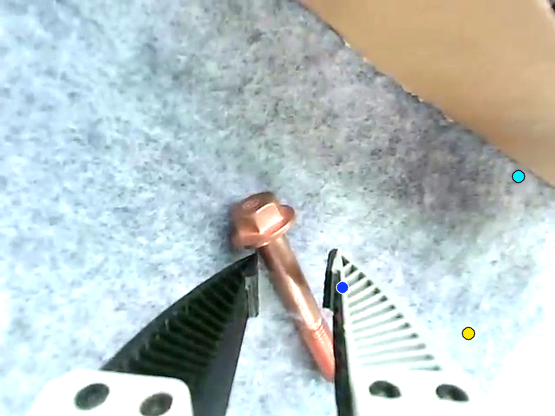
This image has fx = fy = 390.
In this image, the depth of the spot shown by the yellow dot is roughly 15.8 cm.
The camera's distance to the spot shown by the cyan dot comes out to 15.3 cm.
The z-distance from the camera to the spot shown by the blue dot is 10.5 cm.
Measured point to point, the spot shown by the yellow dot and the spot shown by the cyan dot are 6.5 cm apart.
